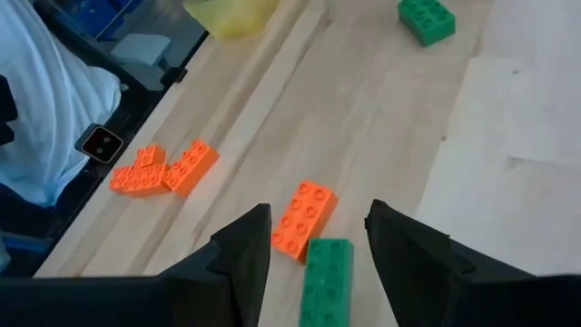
Find the depth of the spot at pixel (388, 142). Tell me briefly. -> It's roughly 267 mm from the lens.
Camera distance of the green block at pixel (327, 273)? Tell me briefly. -> The green block at pixel (327, 273) sits about 212 mm away.
Estimate depth: the spot at pixel (235, 190). Tell me briefly. -> I'd say 315 mm.
In this picture, how far from the camera is the spot at pixel (528, 97)? Tell me briefly. -> The spot at pixel (528, 97) sits about 234 mm away.
